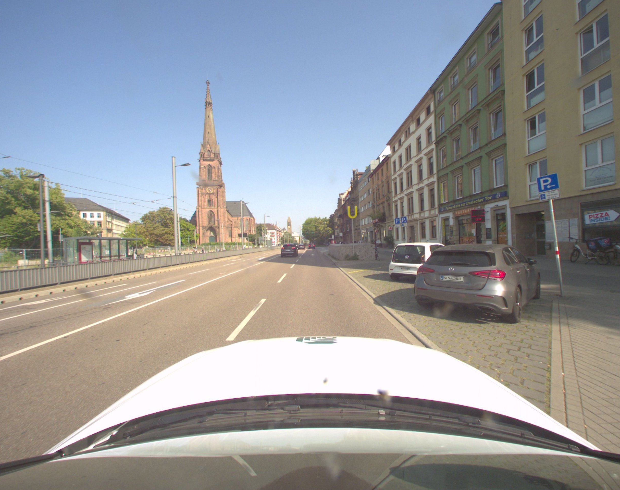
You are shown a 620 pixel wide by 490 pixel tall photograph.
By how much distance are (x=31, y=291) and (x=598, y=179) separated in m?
24.8

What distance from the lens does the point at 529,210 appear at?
49.2 feet

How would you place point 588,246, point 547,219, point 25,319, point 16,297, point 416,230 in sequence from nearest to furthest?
point 25,319, point 16,297, point 588,246, point 547,219, point 416,230

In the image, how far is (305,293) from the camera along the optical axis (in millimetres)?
7465

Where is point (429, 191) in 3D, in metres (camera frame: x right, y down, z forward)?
(13.48, -5.99, 27.56)

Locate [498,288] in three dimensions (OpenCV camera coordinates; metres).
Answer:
(3.24, 0.73, 4.21)

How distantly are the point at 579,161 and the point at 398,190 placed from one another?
2533cm

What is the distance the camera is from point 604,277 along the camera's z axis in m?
8.17

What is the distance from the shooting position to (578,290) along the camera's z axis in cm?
677

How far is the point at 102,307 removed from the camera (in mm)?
6639

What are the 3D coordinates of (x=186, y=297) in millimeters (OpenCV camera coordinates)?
(-3553, 1507, 7215)

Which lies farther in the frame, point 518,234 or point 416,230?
point 416,230

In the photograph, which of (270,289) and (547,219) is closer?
(270,289)

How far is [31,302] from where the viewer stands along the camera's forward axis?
27.3 ft

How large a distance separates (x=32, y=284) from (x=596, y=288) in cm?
1922

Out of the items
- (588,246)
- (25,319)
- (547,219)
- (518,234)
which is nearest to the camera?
(25,319)

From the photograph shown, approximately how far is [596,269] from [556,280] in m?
3.36

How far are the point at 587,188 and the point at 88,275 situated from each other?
80.7 ft

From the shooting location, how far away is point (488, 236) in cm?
1883

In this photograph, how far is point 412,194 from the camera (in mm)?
31571

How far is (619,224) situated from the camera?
10672mm

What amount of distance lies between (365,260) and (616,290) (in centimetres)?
1428

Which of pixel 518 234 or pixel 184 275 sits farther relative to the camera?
pixel 518 234
